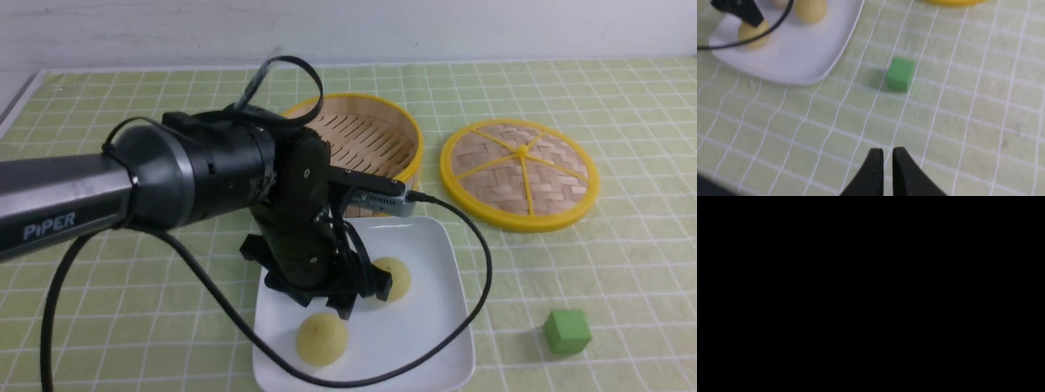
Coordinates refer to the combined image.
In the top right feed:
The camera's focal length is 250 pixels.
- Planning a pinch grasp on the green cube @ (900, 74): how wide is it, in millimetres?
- 38 mm
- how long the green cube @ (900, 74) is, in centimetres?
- 5.5 cm
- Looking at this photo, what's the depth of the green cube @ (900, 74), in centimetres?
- 36.8 cm
